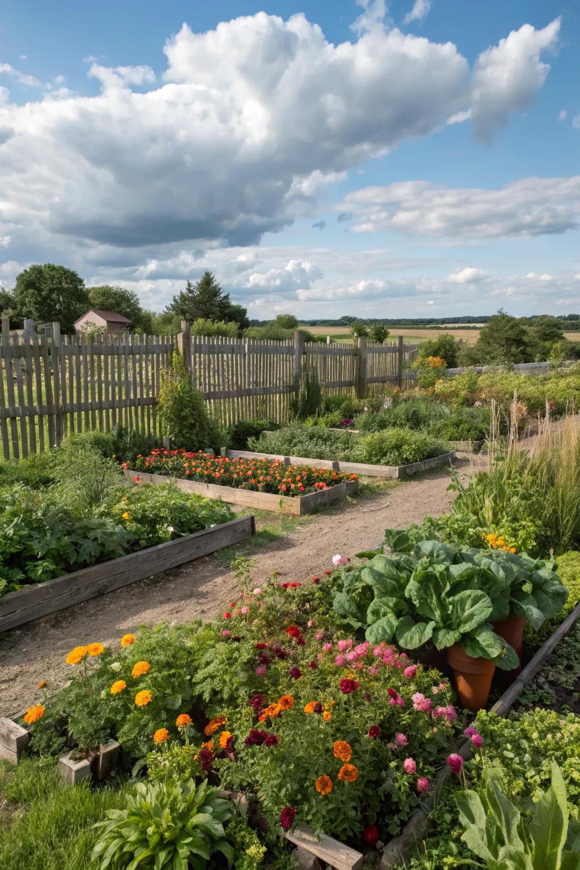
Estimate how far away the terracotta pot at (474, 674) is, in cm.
281.1
